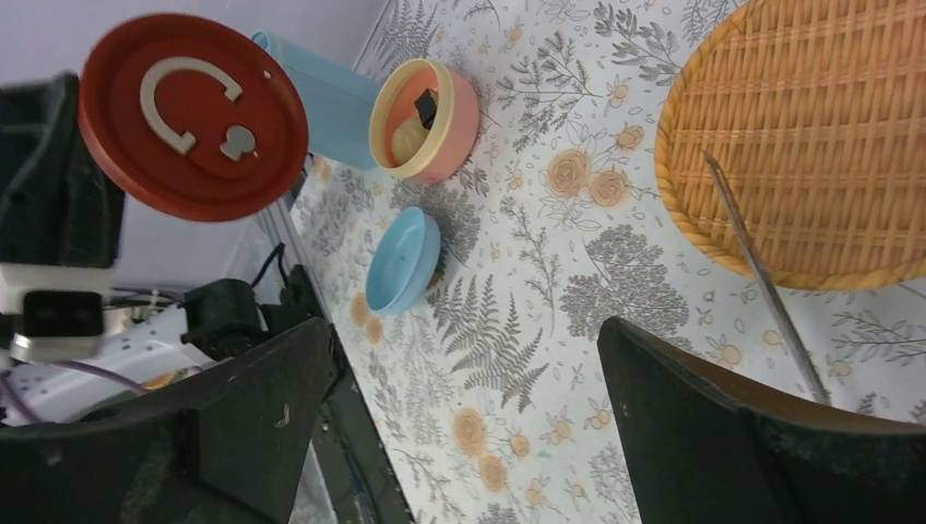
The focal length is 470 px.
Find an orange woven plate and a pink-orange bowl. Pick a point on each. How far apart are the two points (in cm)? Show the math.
Orange woven plate: at (798, 92), depth ≈ 26.4 cm
Pink-orange bowl: at (419, 75), depth ≈ 47.7 cm
Difference across the image ≈ 25.4 cm
Depth difference = 47.7 - 26.4 = 21.3 cm
Total distance = sqrt(difference across the image^2 + depth difference^2) = sqrt(25.4^2 + 21.3^2) = 33.1 cm
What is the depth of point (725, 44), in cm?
28.5
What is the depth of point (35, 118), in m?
0.259
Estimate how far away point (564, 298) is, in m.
0.367
